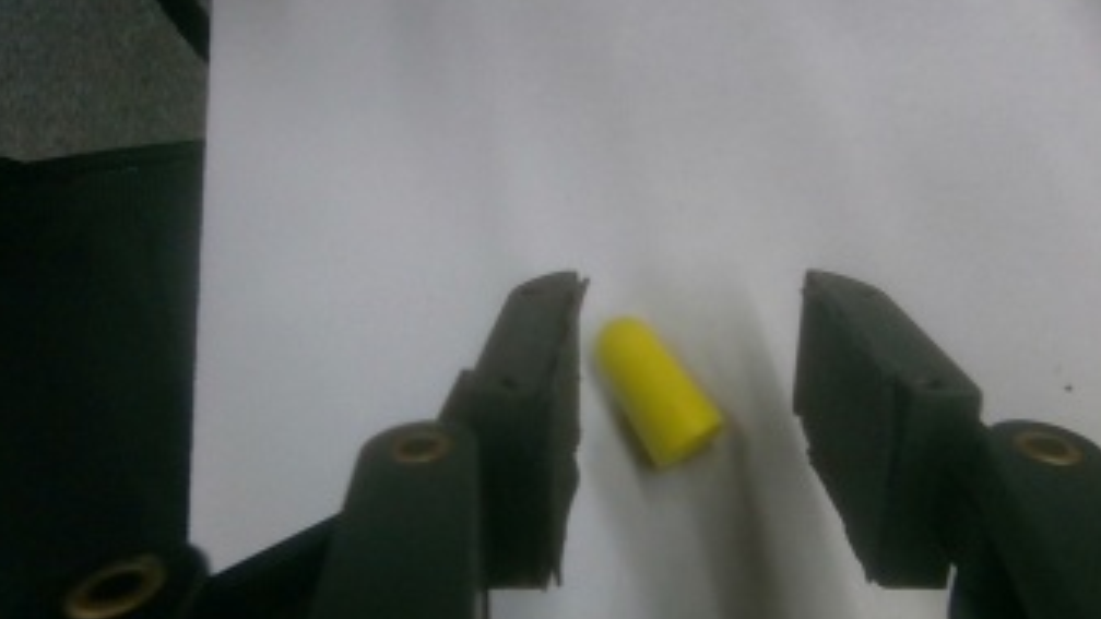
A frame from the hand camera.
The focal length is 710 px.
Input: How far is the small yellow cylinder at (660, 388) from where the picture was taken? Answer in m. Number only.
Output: 0.114
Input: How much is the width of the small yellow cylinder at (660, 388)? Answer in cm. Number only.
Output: 1.1
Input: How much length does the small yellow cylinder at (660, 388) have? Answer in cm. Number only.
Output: 2.6
